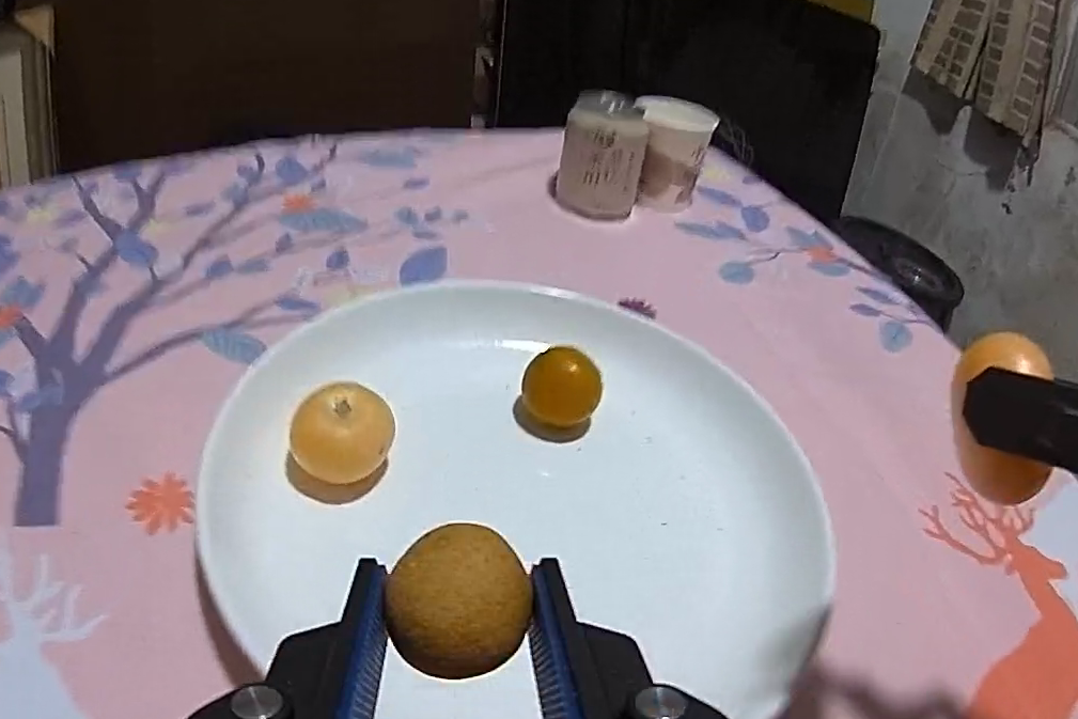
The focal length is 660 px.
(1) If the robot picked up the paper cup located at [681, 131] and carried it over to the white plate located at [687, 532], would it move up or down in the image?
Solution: down
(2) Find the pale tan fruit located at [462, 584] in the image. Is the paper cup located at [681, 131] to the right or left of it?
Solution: right
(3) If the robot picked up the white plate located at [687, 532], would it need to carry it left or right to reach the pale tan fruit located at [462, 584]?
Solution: left
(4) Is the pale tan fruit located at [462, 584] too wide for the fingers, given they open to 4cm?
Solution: no
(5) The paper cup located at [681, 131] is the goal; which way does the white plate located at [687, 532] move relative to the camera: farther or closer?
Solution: farther
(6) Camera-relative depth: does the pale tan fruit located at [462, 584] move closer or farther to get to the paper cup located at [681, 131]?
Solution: farther
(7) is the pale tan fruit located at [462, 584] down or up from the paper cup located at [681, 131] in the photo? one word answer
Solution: down
